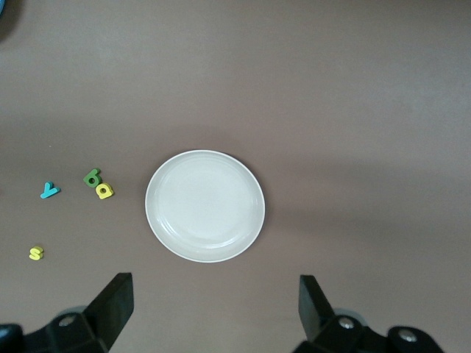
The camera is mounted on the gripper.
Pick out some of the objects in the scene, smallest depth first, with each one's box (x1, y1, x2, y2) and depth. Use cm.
1. white plate: [145, 150, 265, 263], 49.0 cm
2. blue object: [40, 182, 60, 199], 49.7 cm

